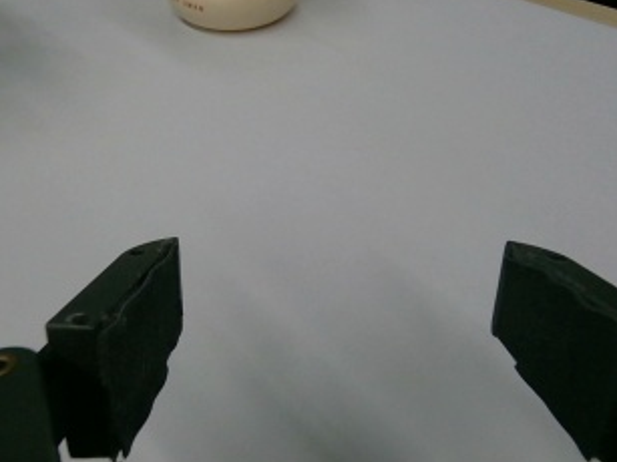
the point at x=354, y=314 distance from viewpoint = 17.8 cm
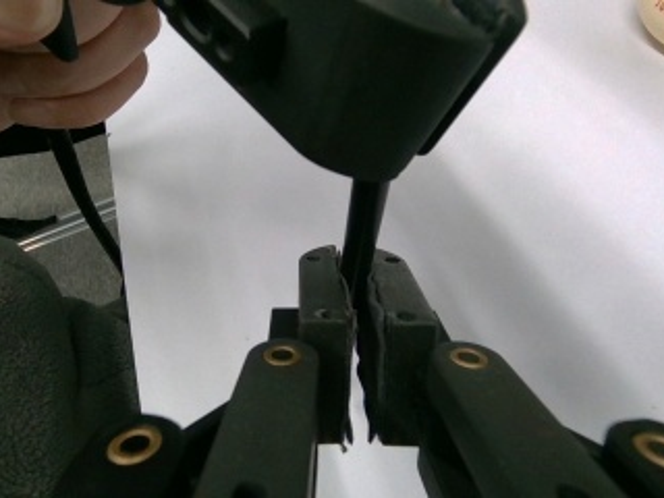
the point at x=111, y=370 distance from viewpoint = 24.7 cm
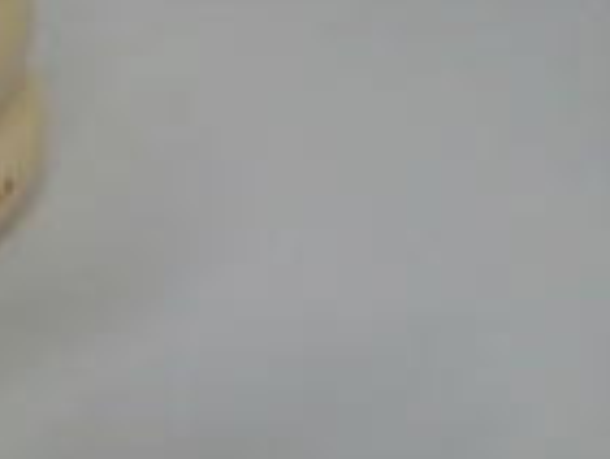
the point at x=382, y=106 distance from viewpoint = 29.8 cm
